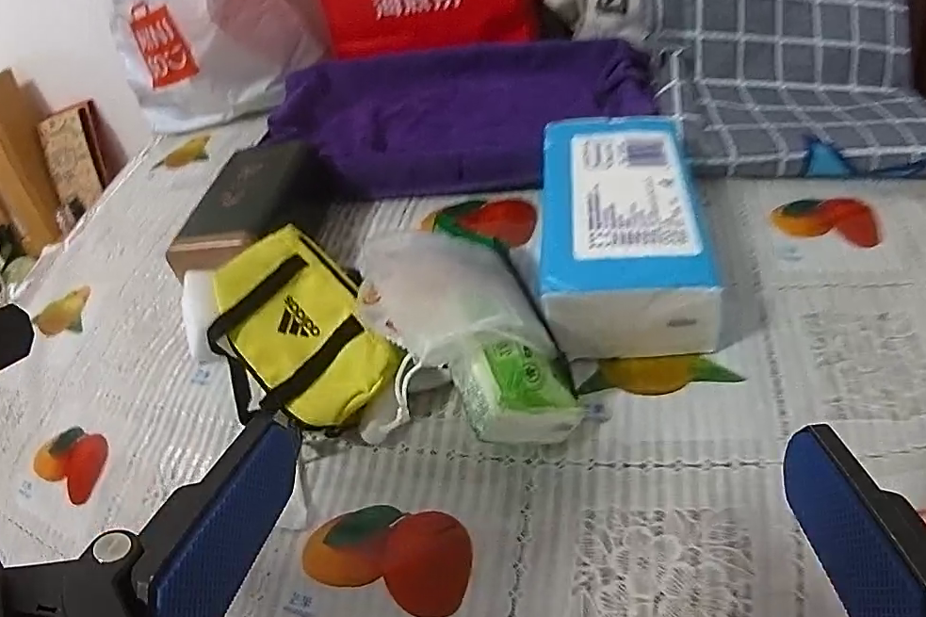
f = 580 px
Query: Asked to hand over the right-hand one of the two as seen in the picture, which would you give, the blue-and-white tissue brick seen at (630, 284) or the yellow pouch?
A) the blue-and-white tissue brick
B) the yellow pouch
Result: A) the blue-and-white tissue brick
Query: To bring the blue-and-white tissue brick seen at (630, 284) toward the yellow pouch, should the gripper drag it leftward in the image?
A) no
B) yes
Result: B) yes
